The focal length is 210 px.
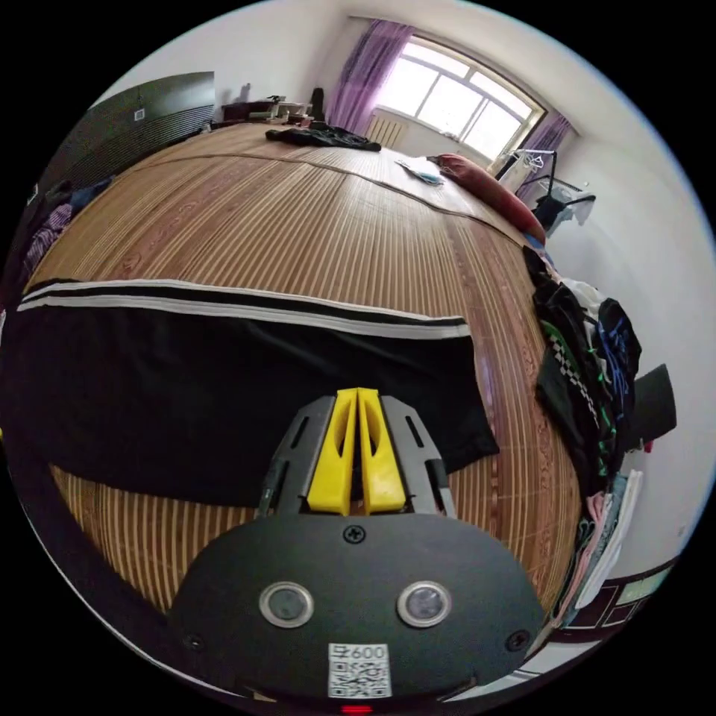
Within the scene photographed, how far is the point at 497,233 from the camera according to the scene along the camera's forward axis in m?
0.664

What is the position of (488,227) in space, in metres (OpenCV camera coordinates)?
(0.568, -0.592, 0.663)

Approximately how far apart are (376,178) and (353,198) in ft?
0.936

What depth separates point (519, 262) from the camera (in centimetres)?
60.1

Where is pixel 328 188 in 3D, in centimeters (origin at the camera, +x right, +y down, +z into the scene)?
(-7.1, -51.9, 47.8)

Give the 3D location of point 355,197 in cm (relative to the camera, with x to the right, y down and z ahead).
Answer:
(0.6, -49.1, 49.2)

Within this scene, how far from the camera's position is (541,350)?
40.2 centimetres

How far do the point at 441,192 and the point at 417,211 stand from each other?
42.9cm

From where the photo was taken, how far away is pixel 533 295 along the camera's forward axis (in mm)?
499

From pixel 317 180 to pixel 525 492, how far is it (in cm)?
91.6

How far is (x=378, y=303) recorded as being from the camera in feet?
1.127

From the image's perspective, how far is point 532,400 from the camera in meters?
0.339

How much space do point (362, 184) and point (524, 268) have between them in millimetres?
665

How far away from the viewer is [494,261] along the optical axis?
0.536 m

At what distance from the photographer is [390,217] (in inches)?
19.29

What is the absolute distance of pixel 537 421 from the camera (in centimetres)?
32.1

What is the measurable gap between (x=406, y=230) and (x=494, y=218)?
742 mm
